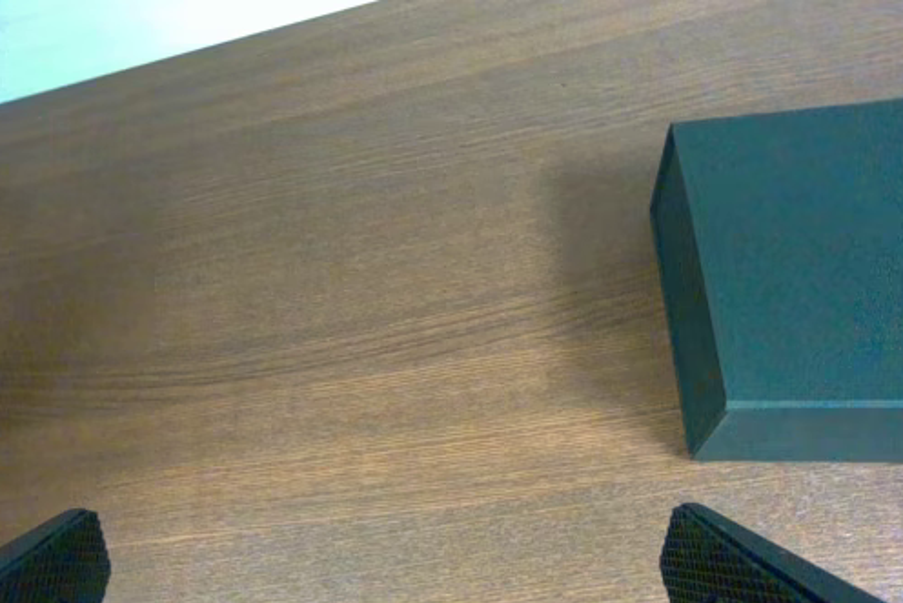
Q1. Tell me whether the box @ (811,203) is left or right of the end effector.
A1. right

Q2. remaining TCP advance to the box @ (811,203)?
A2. 9.2 in

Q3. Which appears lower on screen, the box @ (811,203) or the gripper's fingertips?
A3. the gripper's fingertips

